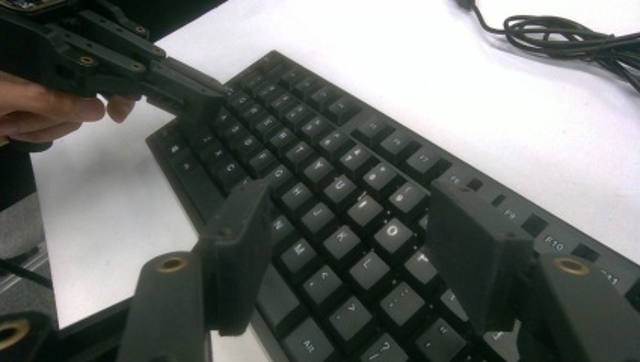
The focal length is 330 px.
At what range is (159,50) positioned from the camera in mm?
208

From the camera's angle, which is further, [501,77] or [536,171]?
[501,77]

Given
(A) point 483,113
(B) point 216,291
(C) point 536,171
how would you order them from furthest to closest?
(A) point 483,113 > (C) point 536,171 > (B) point 216,291

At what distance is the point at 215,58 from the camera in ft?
1.089

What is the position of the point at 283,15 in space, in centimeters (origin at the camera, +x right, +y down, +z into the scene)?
(-3.9, -17.8, 35.2)

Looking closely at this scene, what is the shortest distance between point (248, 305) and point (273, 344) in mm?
74

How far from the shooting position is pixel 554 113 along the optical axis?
193 mm

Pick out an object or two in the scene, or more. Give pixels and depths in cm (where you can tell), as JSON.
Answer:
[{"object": "cable", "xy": [566, 35]}, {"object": "letter keys", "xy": [320, 166], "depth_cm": 18.2}]

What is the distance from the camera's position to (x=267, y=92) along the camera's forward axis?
0.774 ft

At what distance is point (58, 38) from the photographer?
165 millimetres

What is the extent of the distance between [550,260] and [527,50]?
0.218 meters

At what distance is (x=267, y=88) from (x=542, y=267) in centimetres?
21.1

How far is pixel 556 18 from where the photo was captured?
223 millimetres

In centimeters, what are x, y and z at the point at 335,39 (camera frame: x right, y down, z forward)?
(1.5, -12.9, 29.9)

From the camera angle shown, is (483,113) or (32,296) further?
(32,296)

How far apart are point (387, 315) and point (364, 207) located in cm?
5.1

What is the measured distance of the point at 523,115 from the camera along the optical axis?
0.198 metres

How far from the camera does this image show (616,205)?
153 millimetres
